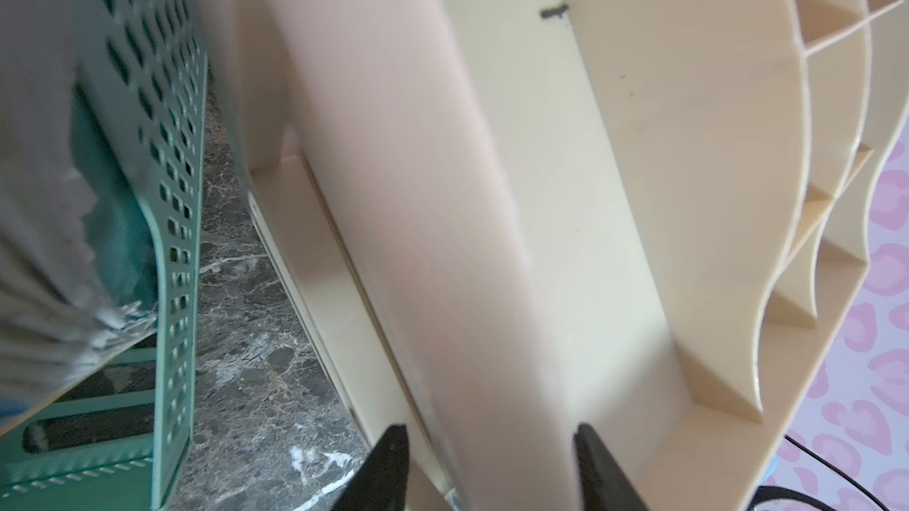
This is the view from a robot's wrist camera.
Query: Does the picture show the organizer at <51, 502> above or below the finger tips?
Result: The organizer at <51, 502> appears below the finger tips in the picture.
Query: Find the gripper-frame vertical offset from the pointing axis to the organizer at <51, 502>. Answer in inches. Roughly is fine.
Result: You'd move 4 inches down.
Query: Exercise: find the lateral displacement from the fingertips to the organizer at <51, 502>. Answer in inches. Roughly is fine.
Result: Estimate: 8 inches left.
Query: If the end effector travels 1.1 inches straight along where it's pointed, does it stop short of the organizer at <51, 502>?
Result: yes
